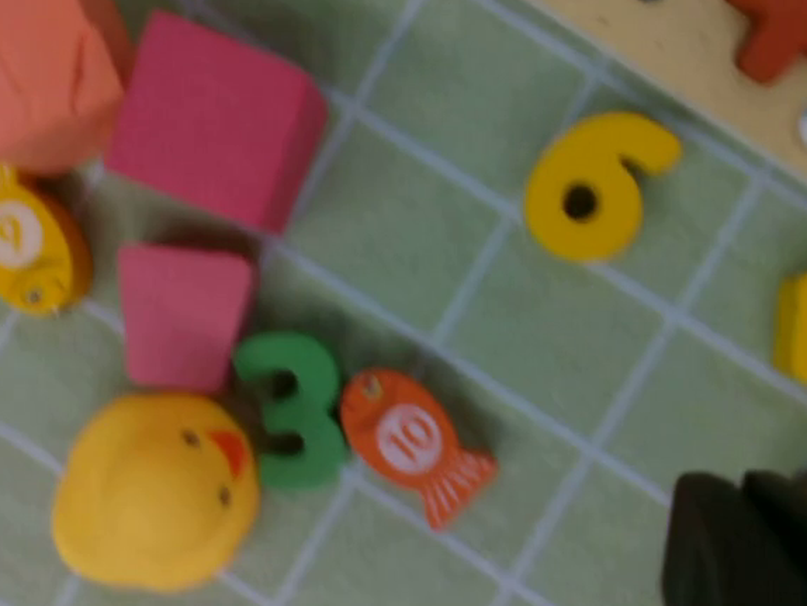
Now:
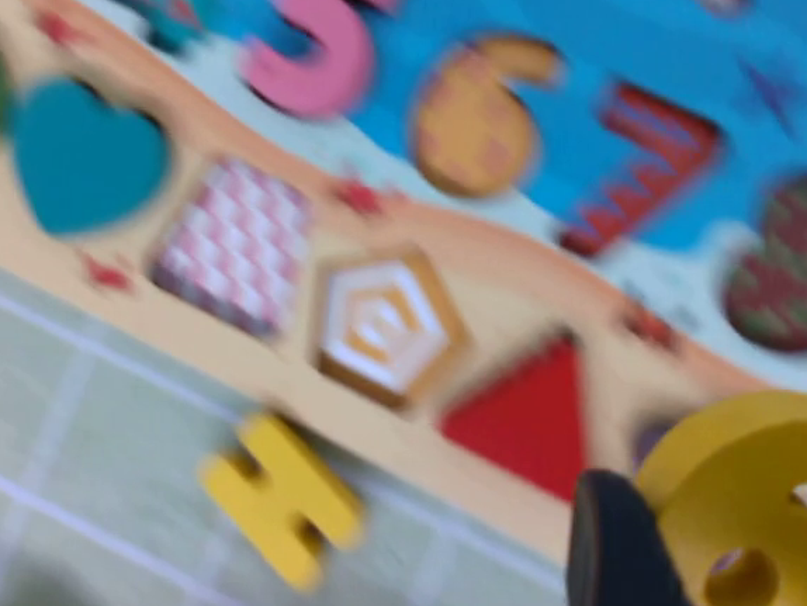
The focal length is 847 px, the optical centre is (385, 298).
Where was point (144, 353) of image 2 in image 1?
out of view
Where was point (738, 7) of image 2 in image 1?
out of view
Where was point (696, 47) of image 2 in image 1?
out of view
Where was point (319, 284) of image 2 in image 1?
out of view
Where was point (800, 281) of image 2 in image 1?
out of view
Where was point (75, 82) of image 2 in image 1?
out of view
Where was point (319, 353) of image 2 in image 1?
out of view
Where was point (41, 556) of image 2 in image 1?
out of view
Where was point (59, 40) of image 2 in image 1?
out of view
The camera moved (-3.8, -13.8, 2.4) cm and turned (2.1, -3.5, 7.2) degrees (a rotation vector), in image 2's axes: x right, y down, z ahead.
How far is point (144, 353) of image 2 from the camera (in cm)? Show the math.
In image 1: out of view, so can't triangulate
Estimated depth ≈ 20.7 cm
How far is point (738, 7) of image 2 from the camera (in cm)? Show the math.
In image 1: out of view, so can't triangulate
Estimated depth ≈ 19.2 cm
